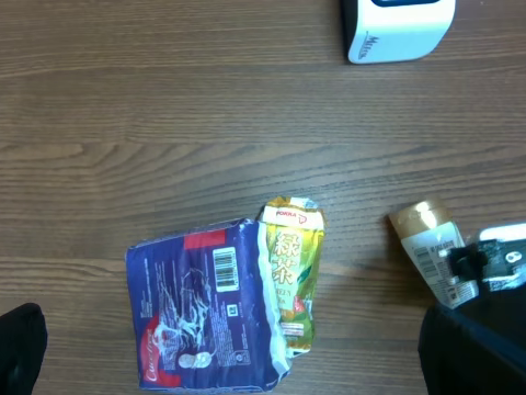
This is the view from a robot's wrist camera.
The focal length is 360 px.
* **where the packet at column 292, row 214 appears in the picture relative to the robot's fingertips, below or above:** above
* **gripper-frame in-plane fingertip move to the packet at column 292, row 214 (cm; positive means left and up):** -6.1, -8.5
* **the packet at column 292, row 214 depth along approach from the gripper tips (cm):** 21.7
